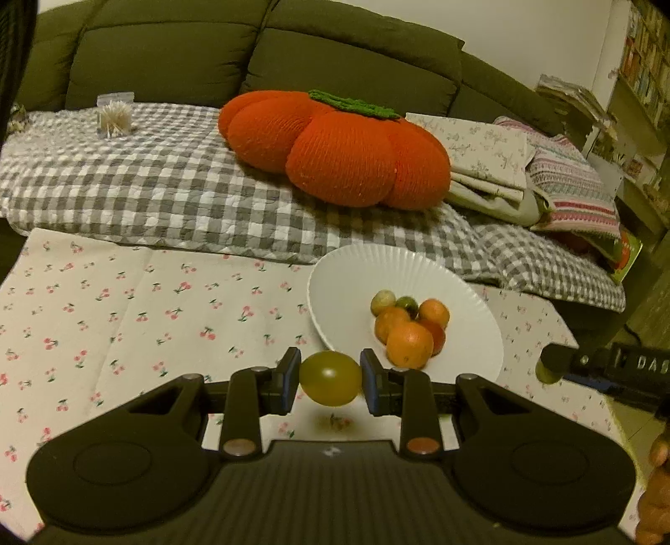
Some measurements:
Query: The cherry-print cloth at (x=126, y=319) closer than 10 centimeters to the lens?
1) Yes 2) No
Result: 2)
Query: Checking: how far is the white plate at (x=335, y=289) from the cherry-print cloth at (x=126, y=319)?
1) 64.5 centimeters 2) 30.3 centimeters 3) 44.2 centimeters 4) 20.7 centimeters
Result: 4)
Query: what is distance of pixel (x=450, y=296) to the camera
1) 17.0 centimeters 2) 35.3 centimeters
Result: 2)
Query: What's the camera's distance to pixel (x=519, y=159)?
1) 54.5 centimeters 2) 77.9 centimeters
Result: 1)
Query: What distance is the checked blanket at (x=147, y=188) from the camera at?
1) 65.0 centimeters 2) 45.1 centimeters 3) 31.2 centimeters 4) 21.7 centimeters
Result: 3)
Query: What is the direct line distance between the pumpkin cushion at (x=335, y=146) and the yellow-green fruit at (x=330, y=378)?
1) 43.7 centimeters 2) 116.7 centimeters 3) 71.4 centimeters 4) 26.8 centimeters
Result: 4)
